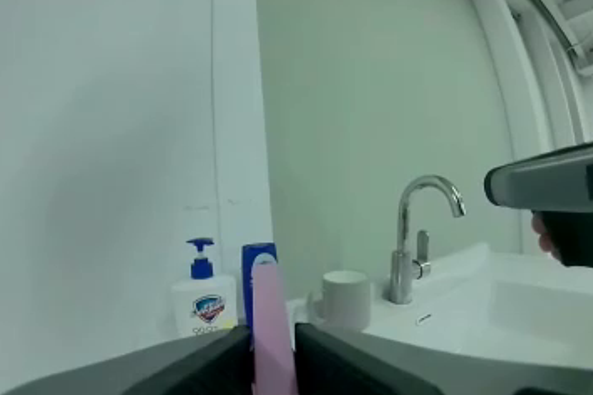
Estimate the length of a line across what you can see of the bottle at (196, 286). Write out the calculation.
Real span ≈ 8.4 cm
Edges: (173, 288), (235, 284)
Span in the image = √((235 − 173)² + (288 − 284)²) = 62 px
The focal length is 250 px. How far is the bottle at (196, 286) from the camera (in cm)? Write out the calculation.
Depth = focal length × real span / span in the image = 250 × 8.4 / 62 = 33.9 cm
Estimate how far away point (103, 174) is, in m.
0.37
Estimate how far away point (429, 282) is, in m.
0.56
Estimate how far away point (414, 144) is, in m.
0.80
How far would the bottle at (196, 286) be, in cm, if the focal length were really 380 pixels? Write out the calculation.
Depth = focal length × real span / span in the image = 380 × 8.4 / 62 = 51.5 cm
